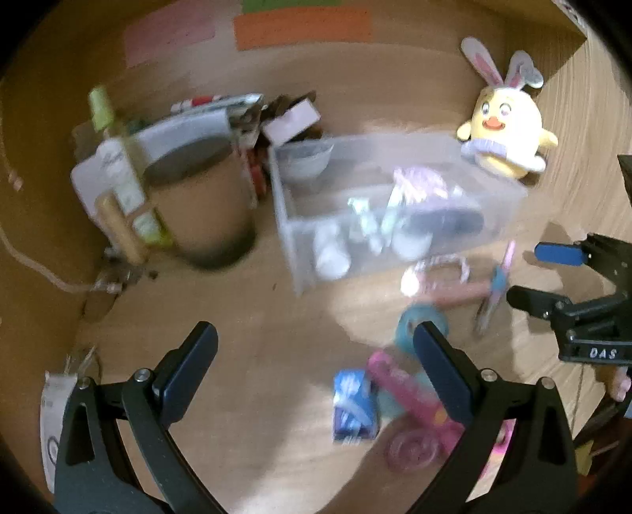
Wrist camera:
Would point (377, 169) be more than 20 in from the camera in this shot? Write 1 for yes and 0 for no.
0
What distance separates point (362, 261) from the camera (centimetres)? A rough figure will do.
About 20 cm
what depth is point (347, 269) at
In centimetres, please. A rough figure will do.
About 20 cm
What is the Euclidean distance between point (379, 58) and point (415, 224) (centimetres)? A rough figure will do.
About 31 cm
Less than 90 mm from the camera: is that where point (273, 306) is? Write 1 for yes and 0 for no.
0
